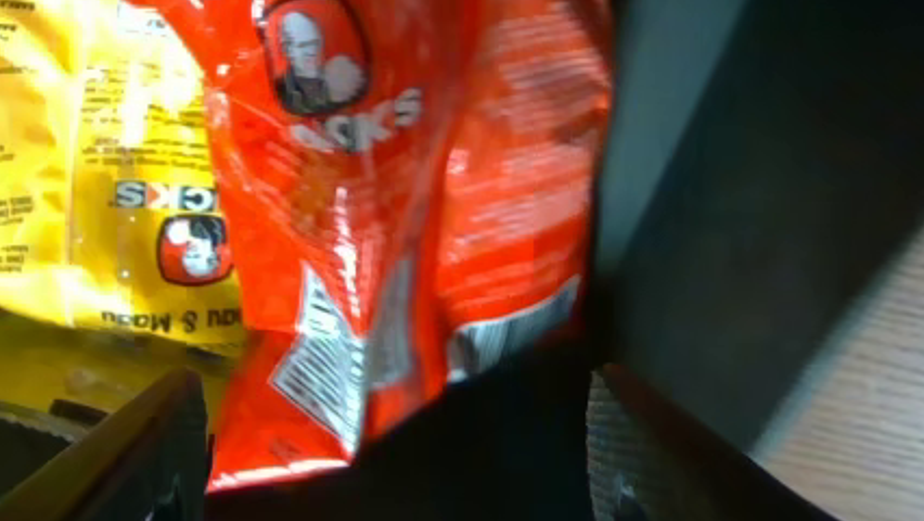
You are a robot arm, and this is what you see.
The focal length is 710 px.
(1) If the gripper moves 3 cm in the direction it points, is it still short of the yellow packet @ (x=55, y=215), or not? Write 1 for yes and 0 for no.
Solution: 1
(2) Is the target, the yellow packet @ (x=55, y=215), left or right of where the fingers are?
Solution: left
